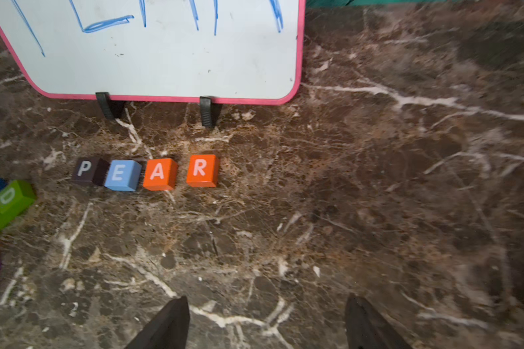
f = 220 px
[INFO] jaw tip to the cube at pixel [161, 171] distance: 0.197 m
[INFO] EE-frame delta to the pink-rimmed whiteboard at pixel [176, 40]: left: 0.091 m; up: 0.108 m; forward: 0.204 m
[INFO] end effector approach offset of the block at pixel [205, 163]: 0.161 m
[INFO] lateral move to align with the block at pixel [205, 163]: left: 0.064 m
